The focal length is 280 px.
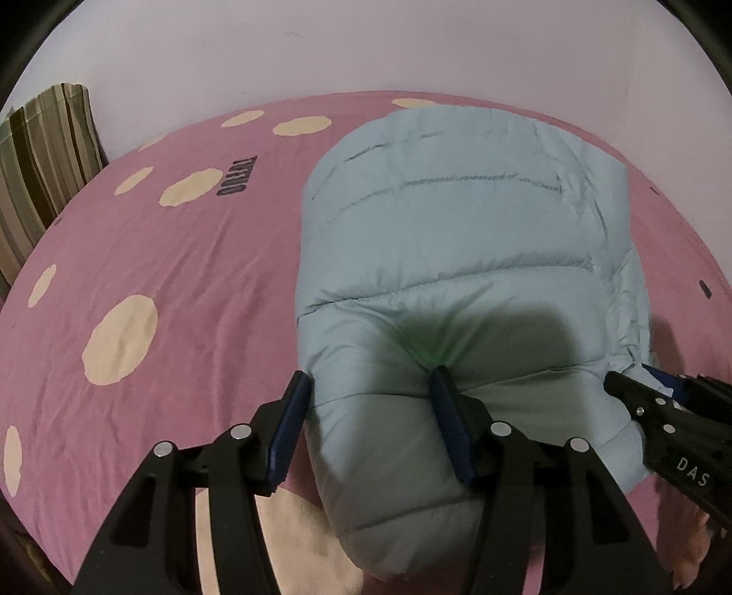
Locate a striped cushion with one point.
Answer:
(46, 170)

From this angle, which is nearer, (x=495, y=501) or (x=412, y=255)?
(x=495, y=501)

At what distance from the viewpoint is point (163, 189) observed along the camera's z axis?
1.032 ft

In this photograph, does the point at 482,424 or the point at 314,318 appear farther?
the point at 314,318

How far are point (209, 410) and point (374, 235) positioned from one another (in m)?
0.135

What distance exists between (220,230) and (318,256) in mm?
166

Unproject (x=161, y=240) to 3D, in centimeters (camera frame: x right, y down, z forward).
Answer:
(-22.9, -7.3, 23.7)

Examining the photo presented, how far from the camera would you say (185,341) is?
16.6cm

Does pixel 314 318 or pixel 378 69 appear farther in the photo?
pixel 378 69

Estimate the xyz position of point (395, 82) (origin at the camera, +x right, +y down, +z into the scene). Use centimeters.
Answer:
(6.3, -59.9, 57.2)

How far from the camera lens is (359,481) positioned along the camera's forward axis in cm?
8.2

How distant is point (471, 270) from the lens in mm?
110

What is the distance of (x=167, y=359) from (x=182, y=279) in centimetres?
7.7

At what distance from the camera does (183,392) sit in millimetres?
144

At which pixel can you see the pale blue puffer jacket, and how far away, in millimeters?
(458,238), 113 millimeters

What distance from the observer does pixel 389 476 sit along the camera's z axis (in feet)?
0.260

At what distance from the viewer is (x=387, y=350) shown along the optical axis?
0.109 metres

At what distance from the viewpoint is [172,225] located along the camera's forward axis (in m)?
0.252

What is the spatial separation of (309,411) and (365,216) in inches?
3.53

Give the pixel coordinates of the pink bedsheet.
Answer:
[183,284]
